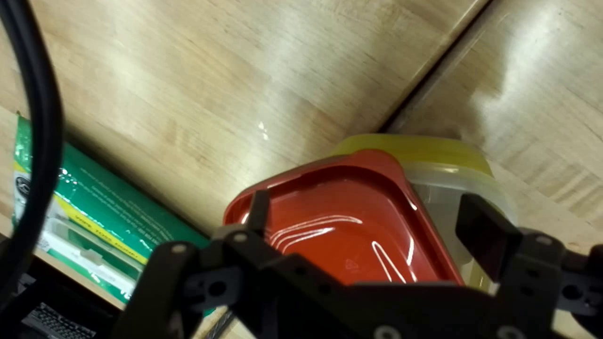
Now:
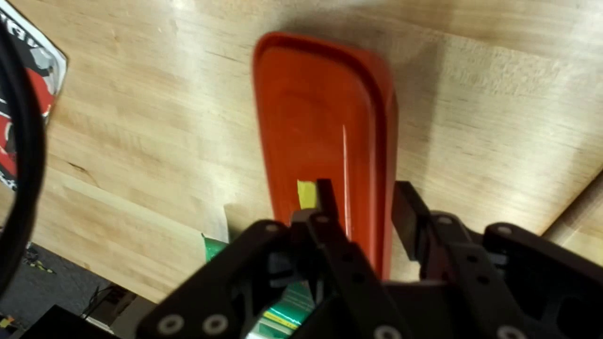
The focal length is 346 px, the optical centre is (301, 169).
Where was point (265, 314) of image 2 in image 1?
[71, 217]
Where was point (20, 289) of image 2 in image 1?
out of view
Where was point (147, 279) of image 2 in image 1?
out of view
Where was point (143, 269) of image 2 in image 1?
out of view
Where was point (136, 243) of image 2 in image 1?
out of view
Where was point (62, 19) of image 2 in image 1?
out of view
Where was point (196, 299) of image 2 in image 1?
on the gripper
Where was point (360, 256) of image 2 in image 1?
on the gripper
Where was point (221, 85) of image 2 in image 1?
out of view
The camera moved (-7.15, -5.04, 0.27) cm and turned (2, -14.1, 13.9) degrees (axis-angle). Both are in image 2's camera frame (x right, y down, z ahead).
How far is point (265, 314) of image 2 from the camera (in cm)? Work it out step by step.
Match in image 1: (71, 217)
Lens distortion: small
Without the rotation = (71, 217) rotated by (-2, 14.1, -13.9) degrees = (193, 262)
Disparity in x = 193 - 265 = -72 px
Pixels from centre = 193 - 301 = -108 px
Depth = (focal length * move right - pixels from centre * move ahead) / disparity = (346 * (-7.15) - (-108) * 0.27) / (-72) = (-2473.9 - (-29.16)) / (-72) = -2444.74 / (-72) = 34.0 cm
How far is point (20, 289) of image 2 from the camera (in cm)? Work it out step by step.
Match in image 1: out of view, so can't triangulate
Estimated depth ≈ 437.8 cm
